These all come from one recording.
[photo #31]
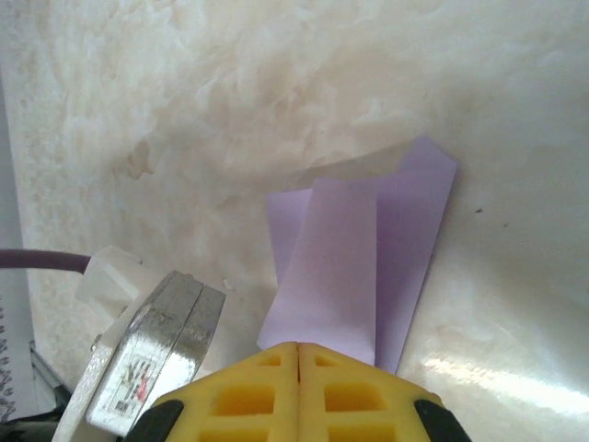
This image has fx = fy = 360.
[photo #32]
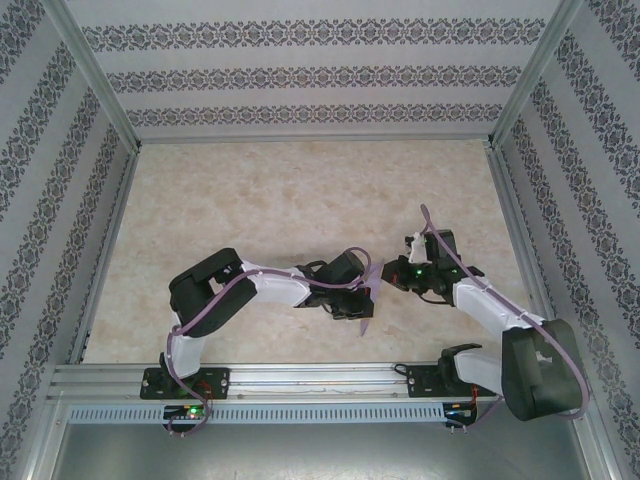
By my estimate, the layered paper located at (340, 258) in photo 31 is 13 centimeters from the camera.
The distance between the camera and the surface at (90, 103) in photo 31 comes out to 33 centimeters.
